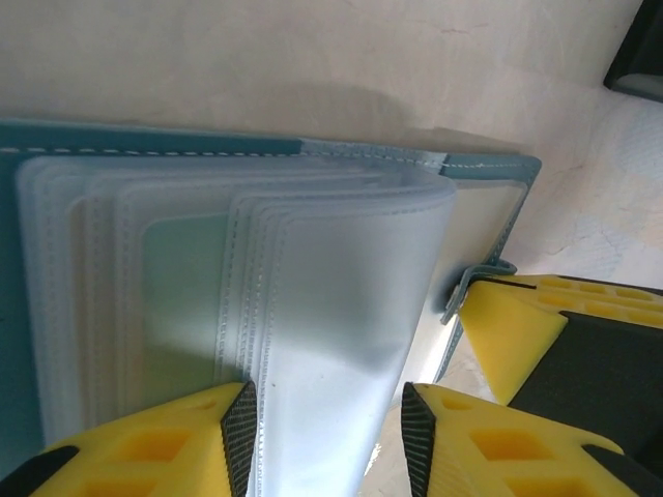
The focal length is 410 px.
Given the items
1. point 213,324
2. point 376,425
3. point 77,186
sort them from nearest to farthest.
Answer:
point 77,186
point 213,324
point 376,425

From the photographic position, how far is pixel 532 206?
0.544ft

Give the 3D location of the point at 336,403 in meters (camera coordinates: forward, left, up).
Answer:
(0.115, -0.003, -0.044)

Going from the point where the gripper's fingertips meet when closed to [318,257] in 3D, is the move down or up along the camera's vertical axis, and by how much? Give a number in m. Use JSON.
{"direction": "up", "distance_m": 0.034}

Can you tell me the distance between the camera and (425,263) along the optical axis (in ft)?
0.35

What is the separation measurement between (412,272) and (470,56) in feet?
0.18

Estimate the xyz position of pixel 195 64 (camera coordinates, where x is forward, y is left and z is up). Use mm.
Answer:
(64, 21, 29)

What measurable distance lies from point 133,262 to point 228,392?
0.03 metres

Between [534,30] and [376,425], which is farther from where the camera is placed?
[376,425]

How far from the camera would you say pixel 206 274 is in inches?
2.96

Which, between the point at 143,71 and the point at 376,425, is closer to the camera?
the point at 143,71

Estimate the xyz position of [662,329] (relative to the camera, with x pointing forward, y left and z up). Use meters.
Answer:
(0.107, -0.089, -0.021)

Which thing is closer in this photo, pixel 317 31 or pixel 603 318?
pixel 317 31

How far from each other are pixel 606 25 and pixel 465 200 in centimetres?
7.4

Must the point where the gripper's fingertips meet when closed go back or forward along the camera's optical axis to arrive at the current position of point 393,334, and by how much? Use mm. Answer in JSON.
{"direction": "forward", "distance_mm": 20}

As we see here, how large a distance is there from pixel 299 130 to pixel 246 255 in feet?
0.09

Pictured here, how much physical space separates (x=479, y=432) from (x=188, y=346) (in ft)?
0.18

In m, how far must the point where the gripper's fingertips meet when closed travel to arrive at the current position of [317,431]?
0.03

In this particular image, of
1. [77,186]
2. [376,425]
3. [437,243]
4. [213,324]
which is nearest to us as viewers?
[77,186]

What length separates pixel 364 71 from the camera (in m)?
0.08

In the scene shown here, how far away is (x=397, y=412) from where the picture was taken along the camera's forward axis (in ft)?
0.63

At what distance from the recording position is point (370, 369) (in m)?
0.12

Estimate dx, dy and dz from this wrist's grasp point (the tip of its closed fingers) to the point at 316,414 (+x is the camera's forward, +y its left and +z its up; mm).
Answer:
(20, 3, -11)

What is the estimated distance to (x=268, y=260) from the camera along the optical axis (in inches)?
3.14

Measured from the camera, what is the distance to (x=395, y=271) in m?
0.10

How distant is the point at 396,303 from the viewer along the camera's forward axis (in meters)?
0.11

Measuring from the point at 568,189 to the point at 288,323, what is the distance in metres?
0.15
